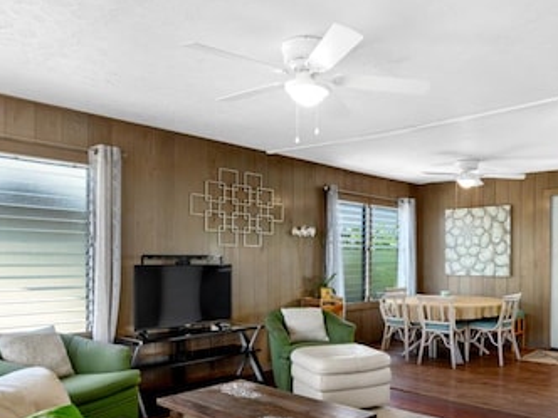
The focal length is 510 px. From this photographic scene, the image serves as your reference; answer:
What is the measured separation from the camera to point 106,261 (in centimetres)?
435

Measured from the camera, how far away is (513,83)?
3.33m

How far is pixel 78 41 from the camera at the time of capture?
3.03 metres

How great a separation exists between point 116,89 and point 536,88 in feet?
9.56

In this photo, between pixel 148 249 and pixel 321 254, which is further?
pixel 321 254

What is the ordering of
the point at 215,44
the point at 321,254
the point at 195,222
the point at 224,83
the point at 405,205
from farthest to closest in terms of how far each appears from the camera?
the point at 405,205, the point at 321,254, the point at 195,222, the point at 224,83, the point at 215,44

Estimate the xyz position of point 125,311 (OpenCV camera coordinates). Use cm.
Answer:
(-131, 91, 459)

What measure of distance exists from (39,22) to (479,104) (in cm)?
289

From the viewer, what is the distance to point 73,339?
3951 millimetres

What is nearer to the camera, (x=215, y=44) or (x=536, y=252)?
(x=215, y=44)

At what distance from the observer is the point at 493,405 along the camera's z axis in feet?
13.3

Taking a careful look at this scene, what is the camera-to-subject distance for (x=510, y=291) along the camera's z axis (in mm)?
6826

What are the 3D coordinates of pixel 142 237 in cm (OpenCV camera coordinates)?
(-119, 27, 475)

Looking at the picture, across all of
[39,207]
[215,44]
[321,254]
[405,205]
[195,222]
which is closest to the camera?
[215,44]

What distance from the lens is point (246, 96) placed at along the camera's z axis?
352 cm

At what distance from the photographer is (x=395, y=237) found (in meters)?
7.60

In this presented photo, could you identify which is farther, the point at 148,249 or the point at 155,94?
the point at 148,249

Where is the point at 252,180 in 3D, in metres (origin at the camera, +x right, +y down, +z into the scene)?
(-0.25, -0.29, 5.63)

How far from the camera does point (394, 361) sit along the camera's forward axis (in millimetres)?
5868

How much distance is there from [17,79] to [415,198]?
18.9 feet

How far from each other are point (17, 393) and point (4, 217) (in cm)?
187

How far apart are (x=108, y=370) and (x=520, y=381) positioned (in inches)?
150

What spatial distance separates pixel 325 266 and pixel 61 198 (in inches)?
121
